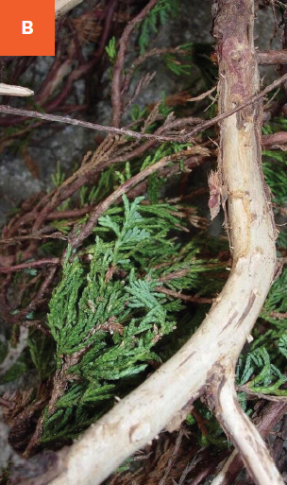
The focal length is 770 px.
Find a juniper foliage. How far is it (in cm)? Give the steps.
Pixel: (117, 309)
Endpoints: (60, 438), (162, 203)
Apparent size = sqrt((162 - 60)^2 + (438 - 203)^2) = 256 px
Actual size: about 11.0 cm
Depth = focal length * actual size / apparent size = 770 * 11.0 / 256 = 33.1 cm
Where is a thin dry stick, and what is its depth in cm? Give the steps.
Pixel: (118, 194)
Endpoints: (70, 240), (184, 150)
Apparent size = sqrt((184 - 70)^2 + (240 - 150)^2) = 145 px
Actual size: about 6.5 cm
Depth = focal length * actual size / apparent size = 770 * 6.5 / 145 = 34.5 cm
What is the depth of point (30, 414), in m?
0.348
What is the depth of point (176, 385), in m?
0.282
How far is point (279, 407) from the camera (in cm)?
32.9
